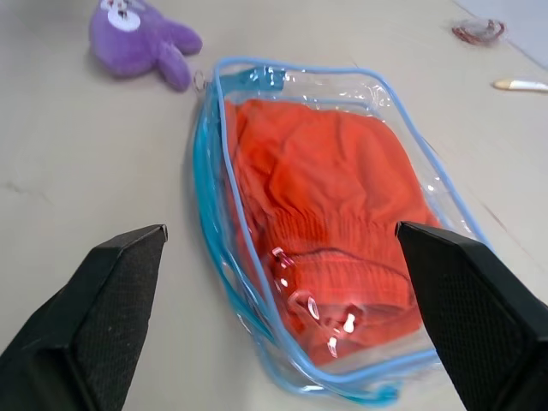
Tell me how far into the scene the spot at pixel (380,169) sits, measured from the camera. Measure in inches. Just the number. 10.4
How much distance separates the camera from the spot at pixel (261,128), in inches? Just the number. 10.3
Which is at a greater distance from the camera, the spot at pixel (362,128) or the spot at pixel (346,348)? spot at pixel (362,128)
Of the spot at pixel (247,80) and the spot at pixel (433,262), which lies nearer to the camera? spot at pixel (433,262)
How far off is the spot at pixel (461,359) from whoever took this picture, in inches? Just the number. 2.8
